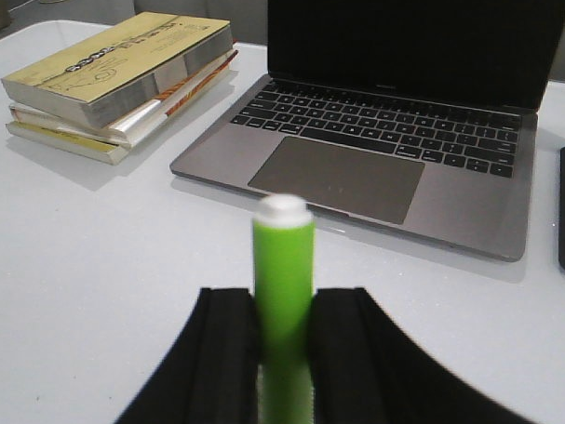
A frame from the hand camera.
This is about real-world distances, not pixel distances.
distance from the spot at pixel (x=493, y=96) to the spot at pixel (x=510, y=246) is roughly 20.3 centimeters
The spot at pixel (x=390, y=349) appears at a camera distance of 8.9 centimeters.
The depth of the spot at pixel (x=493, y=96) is 47.0 centimeters.
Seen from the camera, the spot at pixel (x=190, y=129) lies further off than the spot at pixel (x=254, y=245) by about 38.7 centimeters.
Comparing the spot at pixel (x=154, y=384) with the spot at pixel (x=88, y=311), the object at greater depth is the spot at pixel (x=88, y=311).
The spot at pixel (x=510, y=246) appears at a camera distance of 33.4 centimeters.
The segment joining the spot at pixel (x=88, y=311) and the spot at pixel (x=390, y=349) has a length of 28.3 centimeters.
